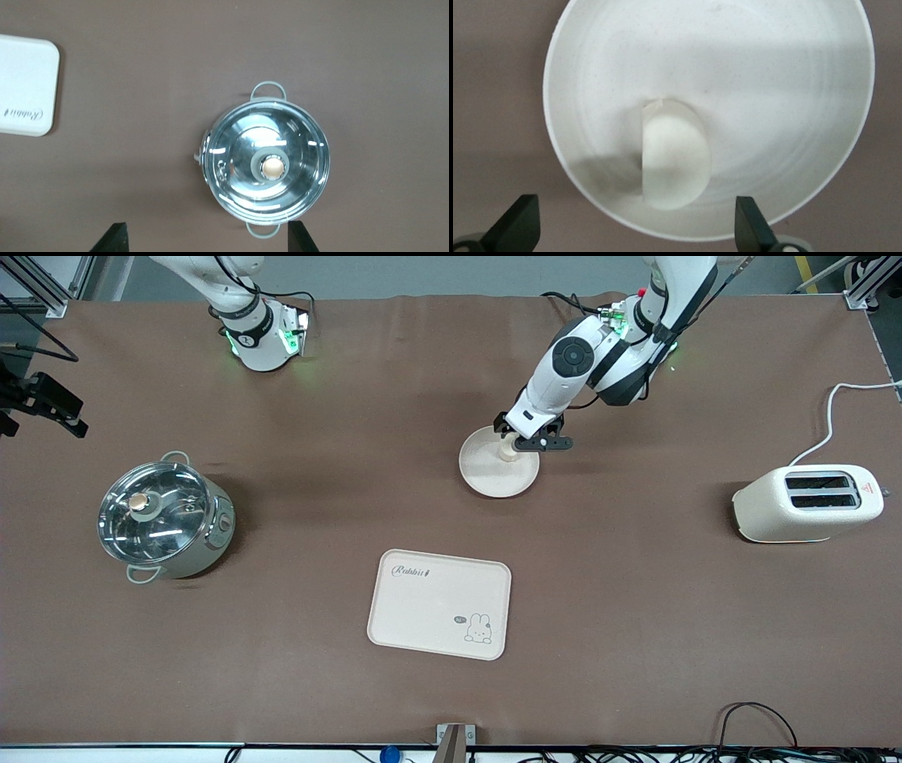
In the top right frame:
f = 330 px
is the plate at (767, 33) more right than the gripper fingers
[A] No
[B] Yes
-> B
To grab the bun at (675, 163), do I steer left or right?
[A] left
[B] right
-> B
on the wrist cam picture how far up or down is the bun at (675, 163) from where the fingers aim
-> up: 0.017 m
